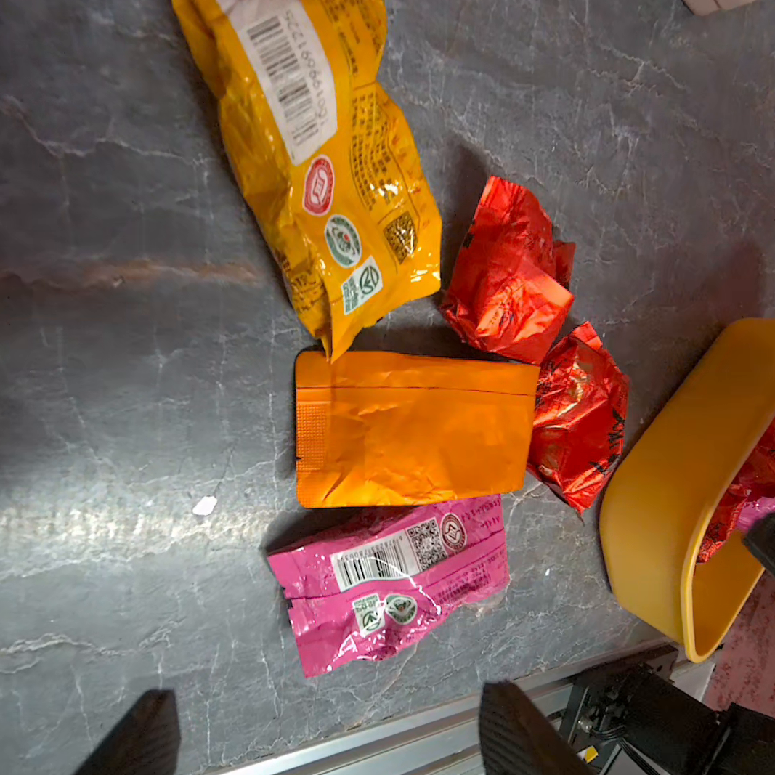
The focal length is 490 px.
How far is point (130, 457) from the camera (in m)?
0.15
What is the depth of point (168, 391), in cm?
15.6
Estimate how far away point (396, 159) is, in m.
0.16
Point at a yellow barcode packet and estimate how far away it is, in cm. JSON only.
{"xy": [314, 128], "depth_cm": 12.8}
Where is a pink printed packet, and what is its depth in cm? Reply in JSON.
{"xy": [376, 579], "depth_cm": 19.6}
